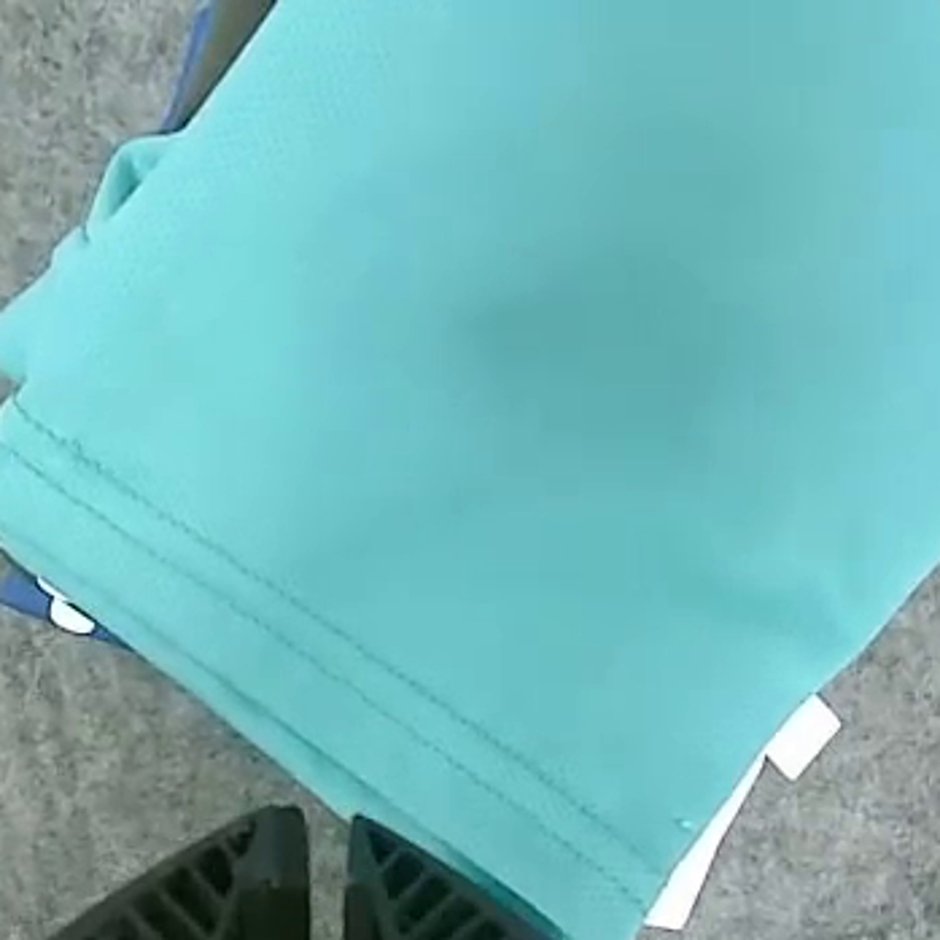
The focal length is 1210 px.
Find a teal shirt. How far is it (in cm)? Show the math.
Pixel: (580, 434)
Opposite edges: (230, 70), (885, 623)
Size in the image = sqrt((885 - 230)**2 + (623 - 70)**2) = 857 px
Actual size ~ 14.0 cm
Distance from the camera = focal length * actual size / size in the image = 1210 * 14.0 / 857 = 19.8 cm
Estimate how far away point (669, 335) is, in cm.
19.7
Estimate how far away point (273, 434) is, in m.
0.197
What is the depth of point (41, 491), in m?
0.206
